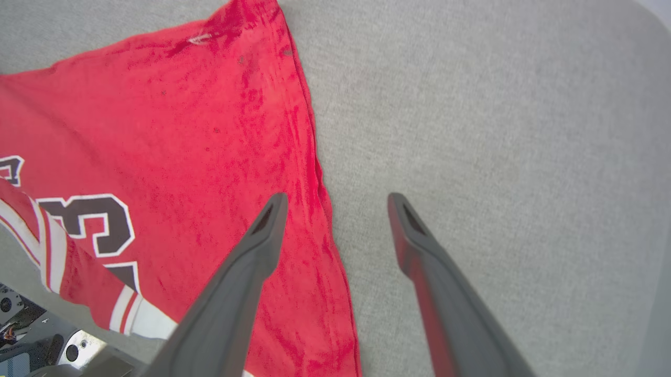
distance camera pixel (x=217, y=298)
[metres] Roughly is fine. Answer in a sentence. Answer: In this image, the depth of pixel (x=217, y=298) is roughly 0.06m.
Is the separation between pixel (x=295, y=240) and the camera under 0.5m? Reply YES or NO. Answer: YES
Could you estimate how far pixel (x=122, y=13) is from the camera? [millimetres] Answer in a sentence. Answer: Along the camera's viewing axis, pixel (x=122, y=13) is 224mm out.
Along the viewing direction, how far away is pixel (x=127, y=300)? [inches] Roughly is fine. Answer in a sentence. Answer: The distance from the camera to pixel (x=127, y=300) is 8in.
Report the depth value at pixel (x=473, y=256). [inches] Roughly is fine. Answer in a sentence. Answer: Measured from the camera, pixel (x=473, y=256) is 8in away.
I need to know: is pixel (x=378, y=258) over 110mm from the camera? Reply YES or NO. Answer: YES
